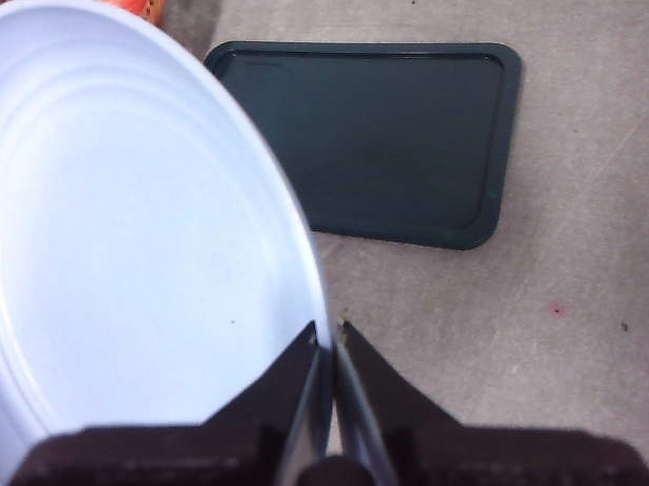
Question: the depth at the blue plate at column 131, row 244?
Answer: 17.3 centimetres.

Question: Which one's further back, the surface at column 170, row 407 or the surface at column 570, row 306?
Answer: The surface at column 570, row 306.

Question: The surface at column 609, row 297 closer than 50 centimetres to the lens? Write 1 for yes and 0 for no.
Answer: 1

